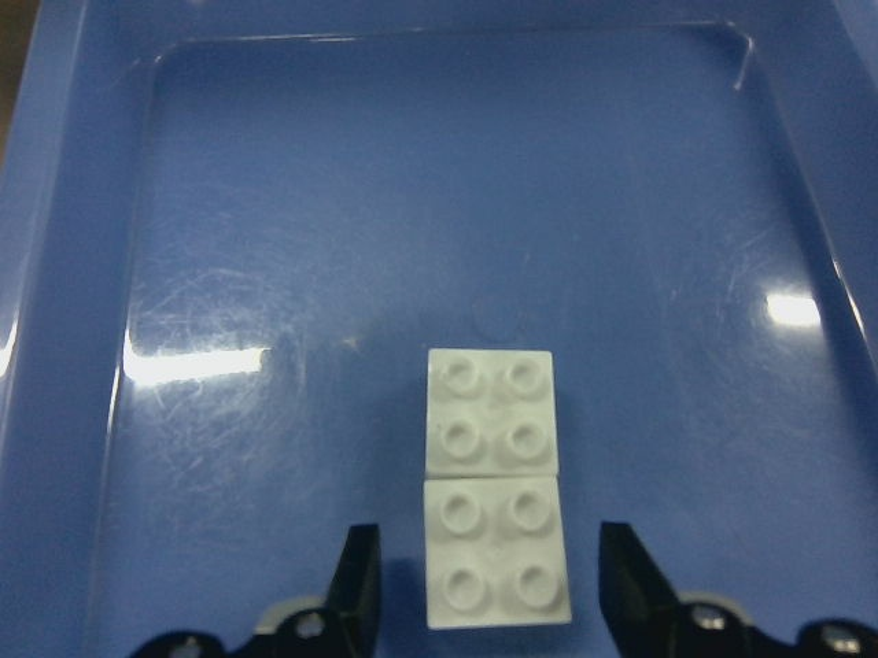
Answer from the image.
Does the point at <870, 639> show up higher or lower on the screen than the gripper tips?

lower

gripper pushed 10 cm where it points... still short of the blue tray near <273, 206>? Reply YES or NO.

NO

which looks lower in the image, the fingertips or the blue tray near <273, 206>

the fingertips

